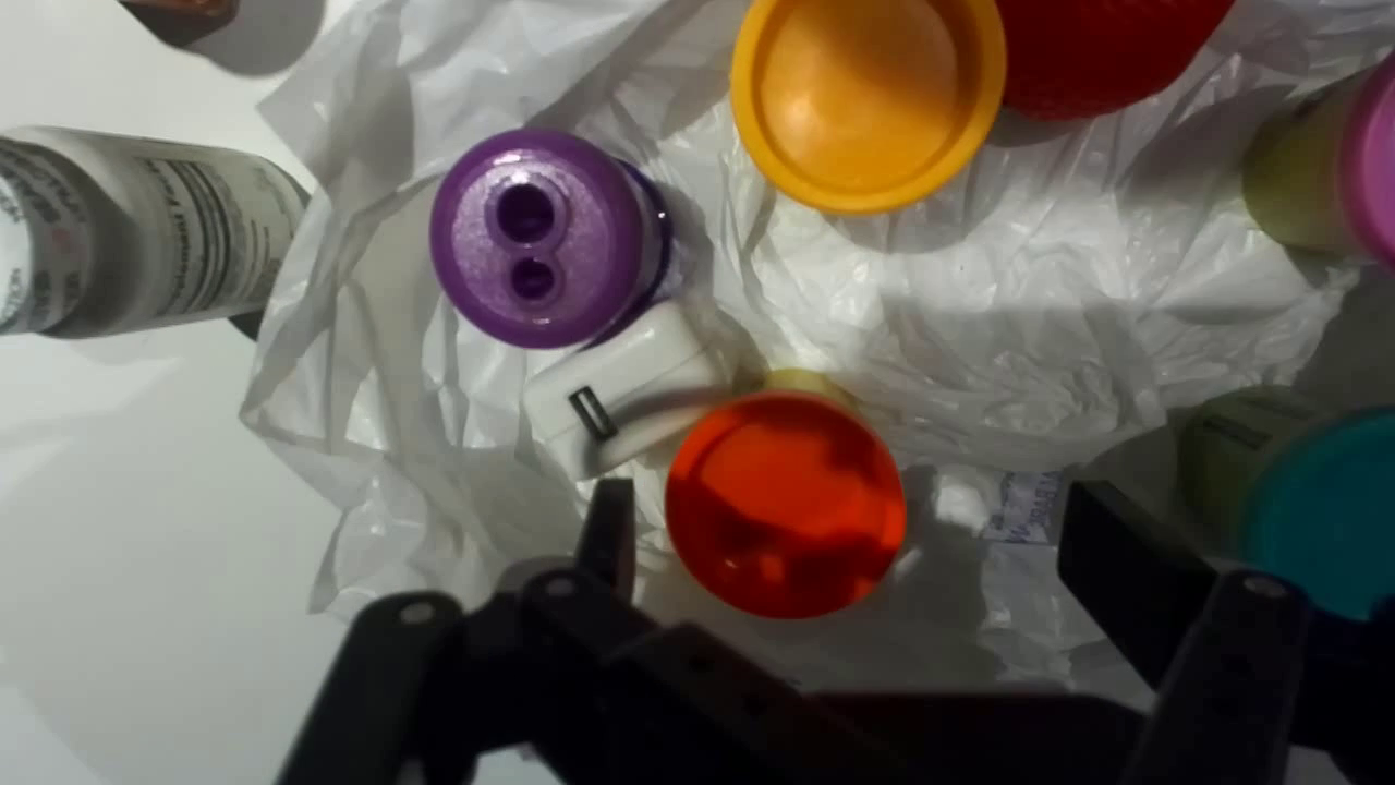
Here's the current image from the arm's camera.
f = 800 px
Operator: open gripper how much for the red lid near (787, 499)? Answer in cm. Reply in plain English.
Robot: The red lid near (787, 499) measures 5.0 centimetres across.
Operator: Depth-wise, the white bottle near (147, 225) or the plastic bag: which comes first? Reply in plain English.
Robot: Checking the white bottle near (147, 225) against the plastic bag, the one with less depth is the white bottle.
